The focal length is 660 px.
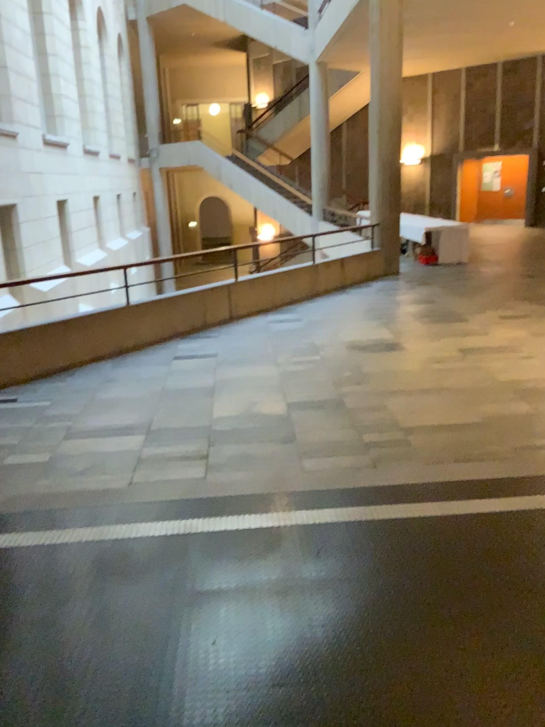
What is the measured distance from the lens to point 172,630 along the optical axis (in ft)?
8.20

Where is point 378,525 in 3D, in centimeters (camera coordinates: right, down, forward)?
(53, 81, 327)

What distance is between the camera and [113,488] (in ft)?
12.8

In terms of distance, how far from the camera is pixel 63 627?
8.38 feet

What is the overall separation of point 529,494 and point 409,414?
1398 millimetres

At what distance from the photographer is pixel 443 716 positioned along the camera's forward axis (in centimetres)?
201

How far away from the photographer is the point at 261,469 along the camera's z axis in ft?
13.4

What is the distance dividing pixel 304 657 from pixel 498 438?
250 centimetres

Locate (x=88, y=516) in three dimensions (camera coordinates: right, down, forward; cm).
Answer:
(-98, 81, 352)

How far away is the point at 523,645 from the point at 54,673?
1.64 m

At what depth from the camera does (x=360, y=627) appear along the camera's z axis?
2.47 meters

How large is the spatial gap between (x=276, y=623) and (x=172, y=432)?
235 centimetres

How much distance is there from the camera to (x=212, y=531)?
129 inches

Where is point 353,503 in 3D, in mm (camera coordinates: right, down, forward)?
(436, 752, 3525)

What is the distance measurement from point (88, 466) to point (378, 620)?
93.0 inches

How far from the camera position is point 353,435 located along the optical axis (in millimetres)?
4505

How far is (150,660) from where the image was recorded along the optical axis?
2334 millimetres
